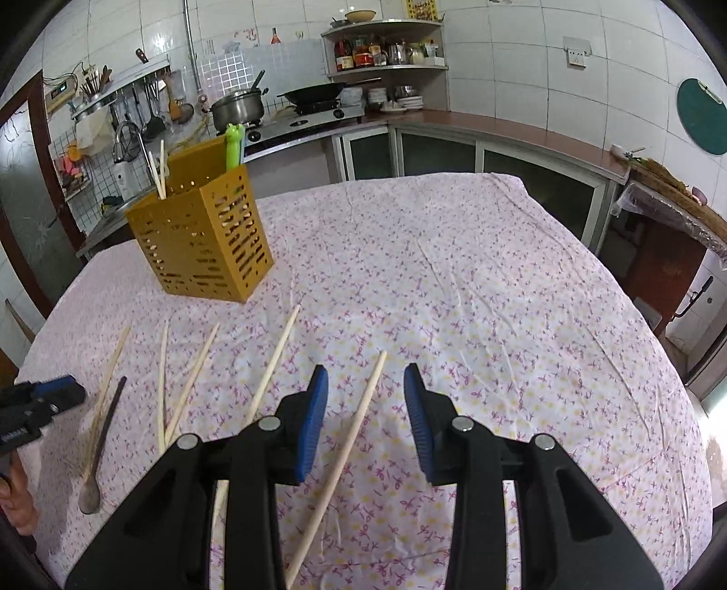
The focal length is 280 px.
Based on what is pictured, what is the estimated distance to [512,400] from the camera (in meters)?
0.167

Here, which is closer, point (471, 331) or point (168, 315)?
point (471, 331)

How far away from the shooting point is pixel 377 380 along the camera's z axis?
19.7 centimetres

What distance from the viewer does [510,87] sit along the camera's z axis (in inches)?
40.56

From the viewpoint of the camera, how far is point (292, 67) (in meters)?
1.222

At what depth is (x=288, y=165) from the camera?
110.5 centimetres

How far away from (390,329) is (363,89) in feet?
6.239

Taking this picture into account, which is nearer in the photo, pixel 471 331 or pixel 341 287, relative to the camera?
pixel 471 331

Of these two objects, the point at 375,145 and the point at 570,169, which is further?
the point at 375,145

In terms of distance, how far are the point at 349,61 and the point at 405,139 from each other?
75.0cm

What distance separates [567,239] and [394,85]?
187.8cm

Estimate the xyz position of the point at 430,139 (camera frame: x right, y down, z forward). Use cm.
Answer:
(30.2, -72.9, 110.5)

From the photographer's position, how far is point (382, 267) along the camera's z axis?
0.294 metres

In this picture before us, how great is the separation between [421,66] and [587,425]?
70.78 inches

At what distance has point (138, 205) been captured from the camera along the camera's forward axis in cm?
24.6

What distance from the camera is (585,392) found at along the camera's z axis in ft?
0.504

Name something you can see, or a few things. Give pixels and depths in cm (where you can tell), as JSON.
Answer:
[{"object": "green-handled utensil", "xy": [234, 145], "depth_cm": 22.7}, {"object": "yellow slotted utensil holder", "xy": [205, 236], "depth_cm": 23.1}, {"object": "tablecloth", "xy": [477, 295], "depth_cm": 24.4}, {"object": "metal spoon", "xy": [102, 440]}, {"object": "kitchen counter", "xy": [455, 123], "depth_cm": 100.2}]

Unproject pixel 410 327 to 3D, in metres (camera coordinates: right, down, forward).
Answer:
(0.038, 0.024, 0.228)
